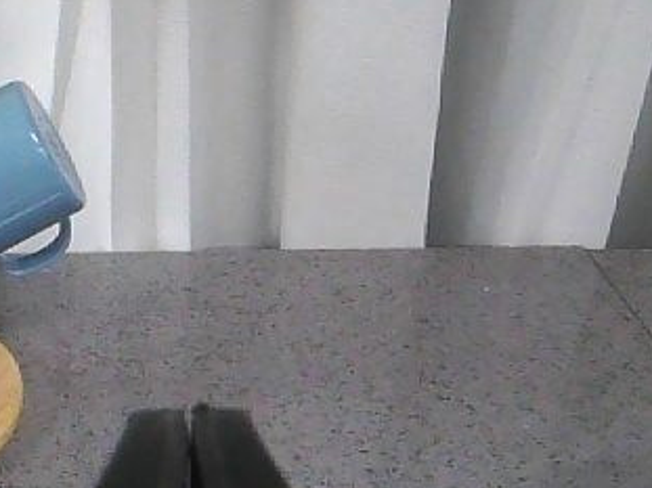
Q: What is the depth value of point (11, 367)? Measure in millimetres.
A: 527 millimetres
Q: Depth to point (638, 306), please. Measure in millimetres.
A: 658 millimetres
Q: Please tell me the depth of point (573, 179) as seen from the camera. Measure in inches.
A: 27.0 inches
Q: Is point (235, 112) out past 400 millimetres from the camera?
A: Yes
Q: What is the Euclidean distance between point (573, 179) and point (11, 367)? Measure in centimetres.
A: 37.2 centimetres
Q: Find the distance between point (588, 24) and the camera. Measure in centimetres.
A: 62.0 centimetres
